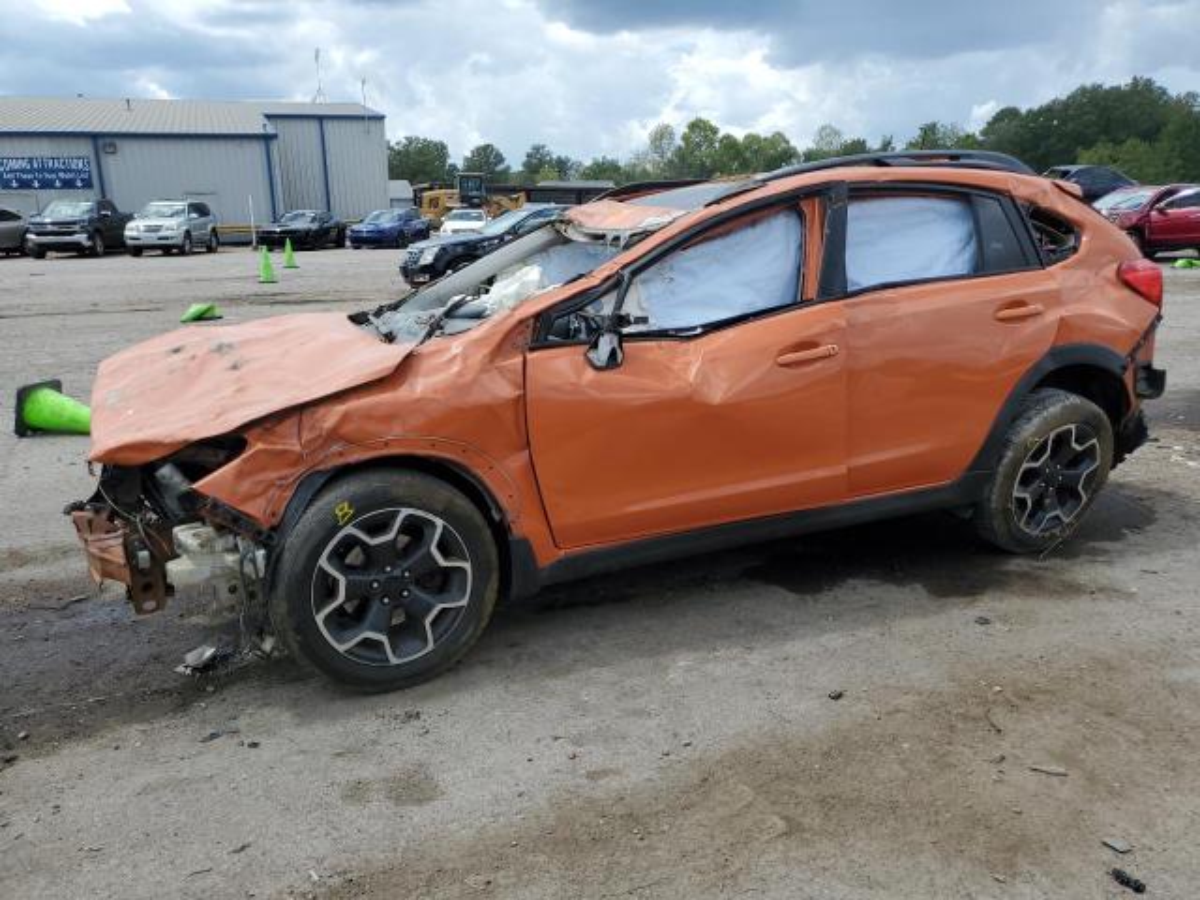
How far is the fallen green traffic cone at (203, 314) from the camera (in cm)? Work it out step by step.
Edges: (180, 318), (222, 313)
Actual span ≈ 25.6 cm
Span in the image = √((222 - 180)² + (318 - 313)²) = 42 px
Focal length ≈ 990 px
Depth = focal length × actual span / span in the image = 990 × 25.6 / 42 = 603.4 cm
